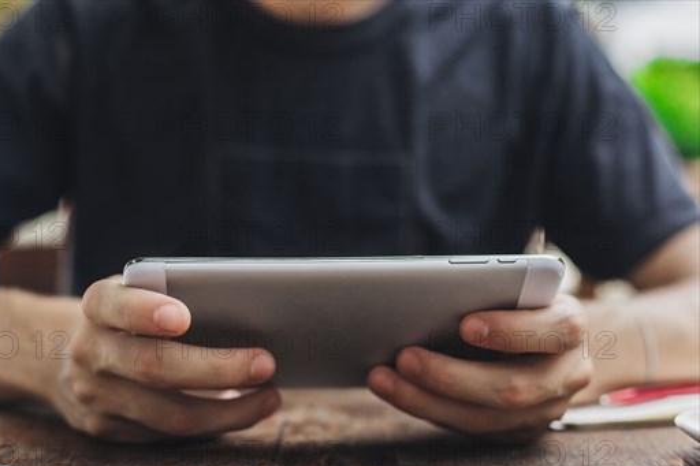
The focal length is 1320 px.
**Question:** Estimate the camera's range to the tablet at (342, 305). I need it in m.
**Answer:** roughly 0.597 meters

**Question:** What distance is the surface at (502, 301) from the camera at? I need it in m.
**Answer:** roughly 0.609 meters

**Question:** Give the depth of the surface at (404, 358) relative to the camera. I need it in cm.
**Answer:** roughly 63.6 centimeters

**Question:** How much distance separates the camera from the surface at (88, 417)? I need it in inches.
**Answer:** roughly 25.9 inches

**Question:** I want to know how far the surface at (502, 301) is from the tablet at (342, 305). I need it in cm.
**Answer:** roughly 7.5 centimeters

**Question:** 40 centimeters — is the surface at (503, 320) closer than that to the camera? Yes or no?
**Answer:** no

